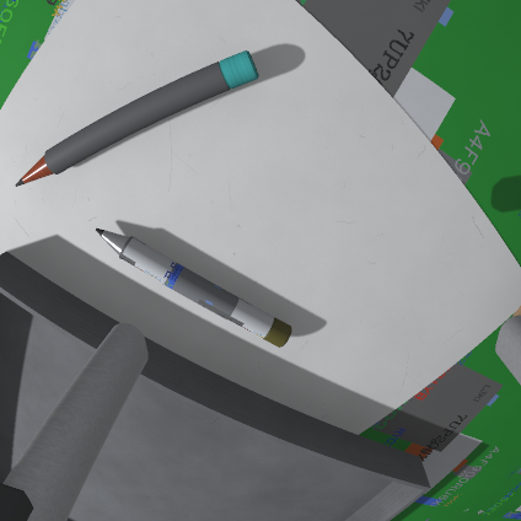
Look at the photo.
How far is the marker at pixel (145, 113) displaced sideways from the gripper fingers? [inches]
2.9 in left
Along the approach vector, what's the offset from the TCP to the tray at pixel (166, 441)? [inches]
Approximately 3.1 in
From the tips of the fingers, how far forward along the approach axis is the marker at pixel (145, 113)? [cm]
Approximately 7.0 cm
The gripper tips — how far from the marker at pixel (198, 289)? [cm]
Approximately 9.0 cm
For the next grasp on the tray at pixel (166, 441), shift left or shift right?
Left
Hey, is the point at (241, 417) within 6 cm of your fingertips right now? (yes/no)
No
